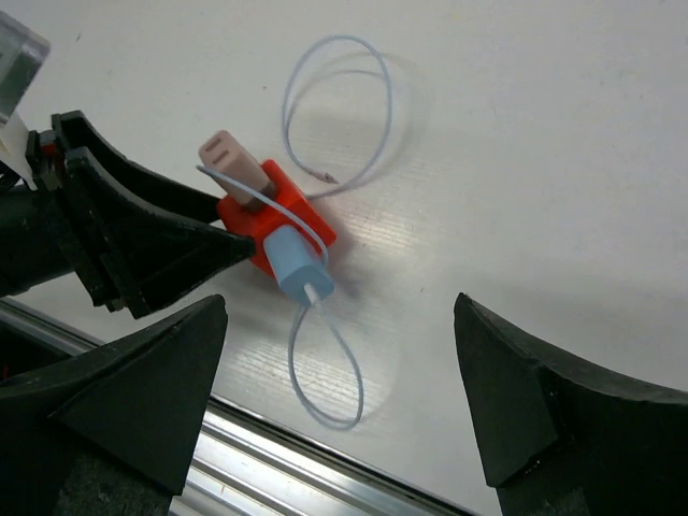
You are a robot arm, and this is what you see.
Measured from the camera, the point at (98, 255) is 9.4 inches away.
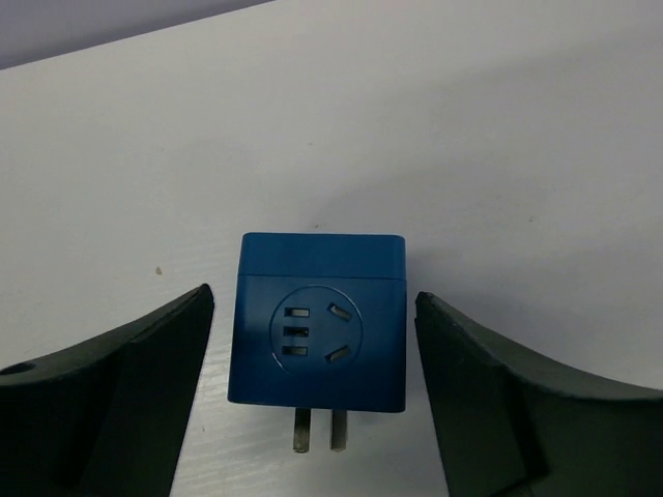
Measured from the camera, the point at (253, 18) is 9.4 inches away.
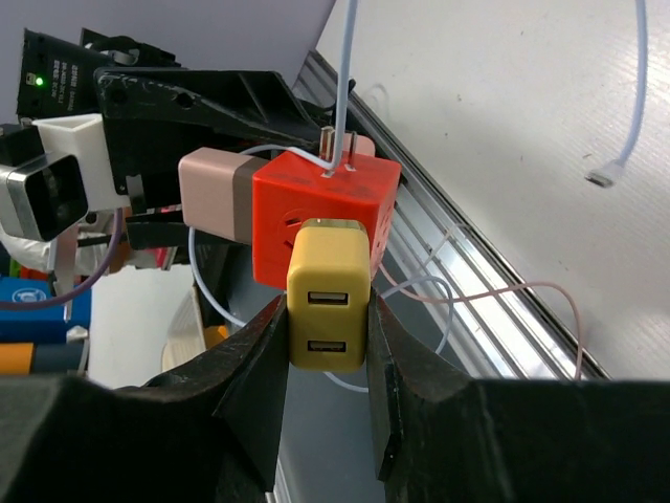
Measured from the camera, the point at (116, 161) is 9.5 inches away.
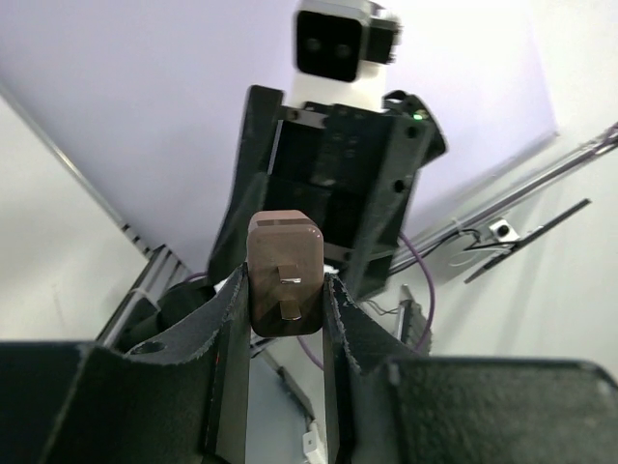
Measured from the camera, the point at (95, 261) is 22.4 inches away.
